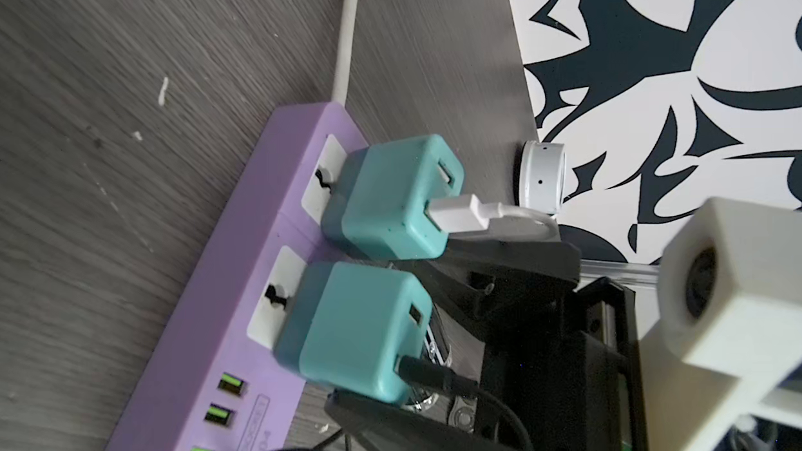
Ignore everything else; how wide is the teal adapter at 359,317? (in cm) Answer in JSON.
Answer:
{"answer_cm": 4.9}
